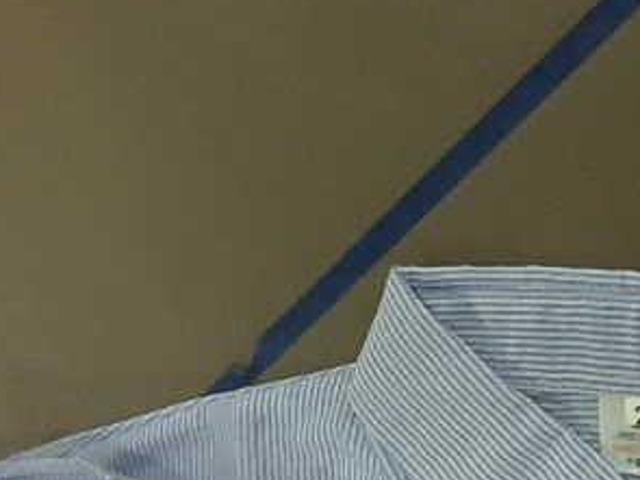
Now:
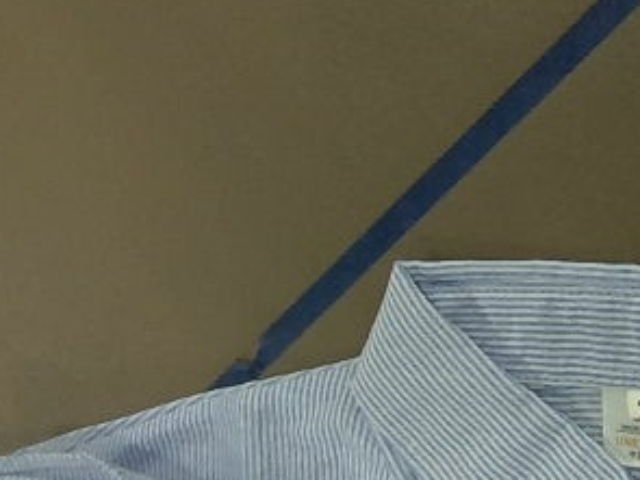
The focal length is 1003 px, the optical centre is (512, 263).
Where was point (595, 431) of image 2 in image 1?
[592, 437]
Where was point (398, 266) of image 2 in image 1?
[394, 271]
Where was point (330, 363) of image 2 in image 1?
[327, 369]
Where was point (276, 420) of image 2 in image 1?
[272, 426]
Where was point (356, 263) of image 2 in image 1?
[353, 268]
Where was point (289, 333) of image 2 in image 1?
[286, 338]
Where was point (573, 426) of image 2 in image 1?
[570, 433]
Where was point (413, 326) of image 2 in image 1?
[409, 332]
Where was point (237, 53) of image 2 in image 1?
[233, 57]
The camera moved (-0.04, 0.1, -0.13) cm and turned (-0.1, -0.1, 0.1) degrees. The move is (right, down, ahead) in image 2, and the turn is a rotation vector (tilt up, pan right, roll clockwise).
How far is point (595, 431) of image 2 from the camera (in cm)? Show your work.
Match in image 1: (592, 437)
Lens distortion: small
Without the rotation = (592, 437) rotated by (0.1, 0.1, -0.1) degrees = (594, 435)
Parallax in y = 435 - 431 = 4 px, too small to triangulate
Estimated depth ≈ 30.2 cm
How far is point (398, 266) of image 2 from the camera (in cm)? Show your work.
Match in image 1: (394, 271)
Lens distortion: small
Without the rotation = (394, 271) rotated by (0.1, 0.1, -0.1) degrees = (396, 269)
Parallax in y = 269 - 266 = 3 px, too small to triangulate
Estimated depth ≈ 31.4 cm
